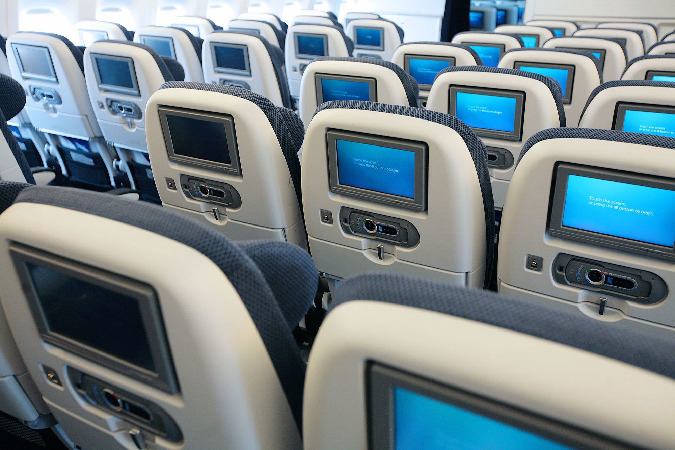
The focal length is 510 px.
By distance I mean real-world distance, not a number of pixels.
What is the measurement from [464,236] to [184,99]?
1104 mm

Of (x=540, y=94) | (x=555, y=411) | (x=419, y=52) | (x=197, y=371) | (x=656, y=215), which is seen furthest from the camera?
(x=419, y=52)

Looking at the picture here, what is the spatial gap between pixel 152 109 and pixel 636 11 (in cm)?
996

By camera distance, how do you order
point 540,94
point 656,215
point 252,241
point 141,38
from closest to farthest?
1. point 252,241
2. point 656,215
3. point 540,94
4. point 141,38

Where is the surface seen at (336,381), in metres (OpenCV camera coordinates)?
(0.00, 0.20, 0.64)

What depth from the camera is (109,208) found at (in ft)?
2.76

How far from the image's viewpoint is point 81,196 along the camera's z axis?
89 cm

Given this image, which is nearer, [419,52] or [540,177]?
[540,177]

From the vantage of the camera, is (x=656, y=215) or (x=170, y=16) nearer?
(x=656, y=215)

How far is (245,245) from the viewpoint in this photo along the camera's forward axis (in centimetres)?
106

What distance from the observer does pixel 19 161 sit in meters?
2.24

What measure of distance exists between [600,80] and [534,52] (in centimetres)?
44

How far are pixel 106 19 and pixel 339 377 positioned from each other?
822cm

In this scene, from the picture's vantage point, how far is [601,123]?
2057mm

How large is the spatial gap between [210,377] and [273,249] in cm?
34

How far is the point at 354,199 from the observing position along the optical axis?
1.77 meters

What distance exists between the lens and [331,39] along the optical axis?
199 inches

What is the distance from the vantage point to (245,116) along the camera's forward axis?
69.8 inches

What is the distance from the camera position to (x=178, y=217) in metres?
0.81

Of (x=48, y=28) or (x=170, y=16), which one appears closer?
(x=48, y=28)

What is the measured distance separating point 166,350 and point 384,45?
6219 millimetres

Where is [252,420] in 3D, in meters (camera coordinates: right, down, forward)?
(-0.14, 0.32, 0.83)

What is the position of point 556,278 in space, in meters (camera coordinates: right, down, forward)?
(0.66, 0.16, 1.54)
